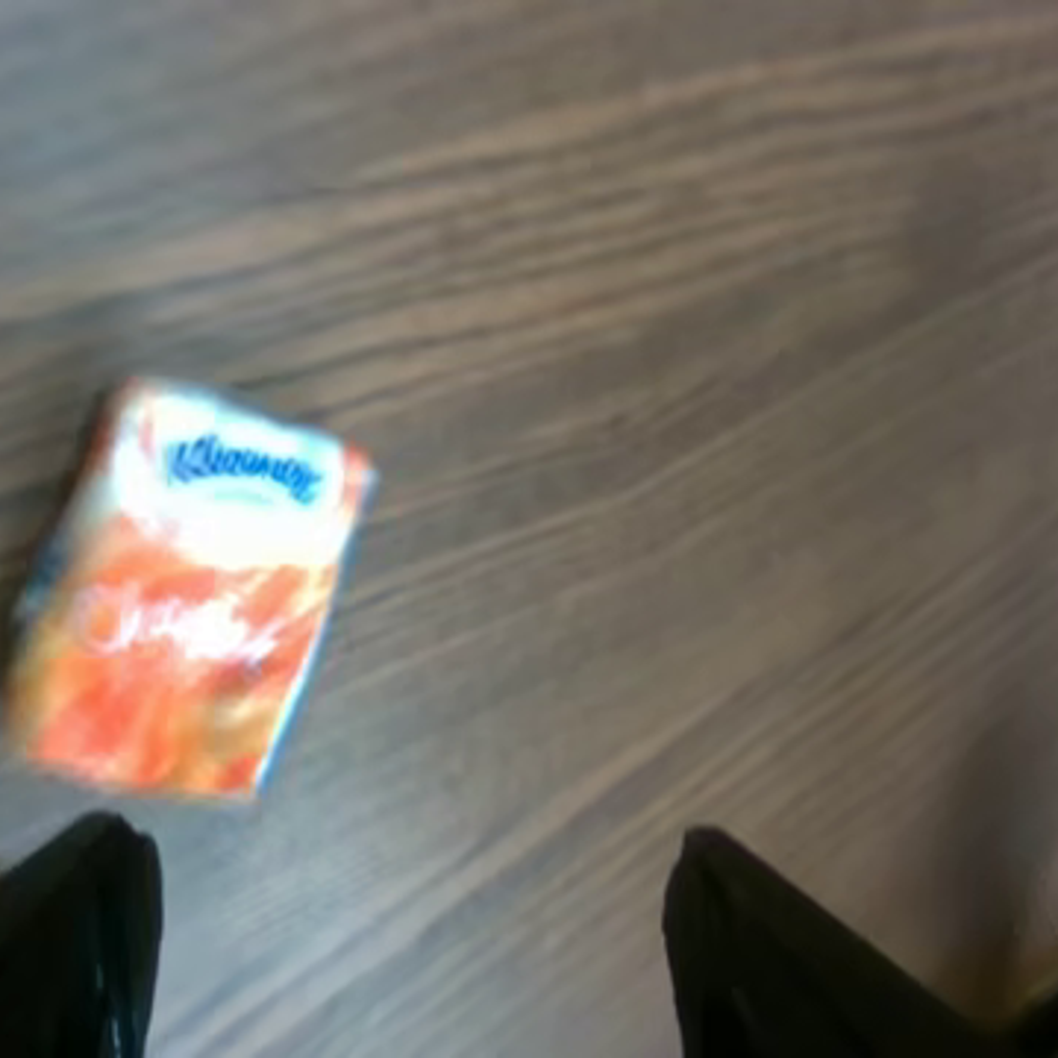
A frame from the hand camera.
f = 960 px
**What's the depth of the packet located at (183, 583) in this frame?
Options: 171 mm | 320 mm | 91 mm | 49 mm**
171 mm

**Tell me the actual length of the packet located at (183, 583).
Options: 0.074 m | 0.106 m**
0.074 m

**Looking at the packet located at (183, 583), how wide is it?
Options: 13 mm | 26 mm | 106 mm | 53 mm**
53 mm

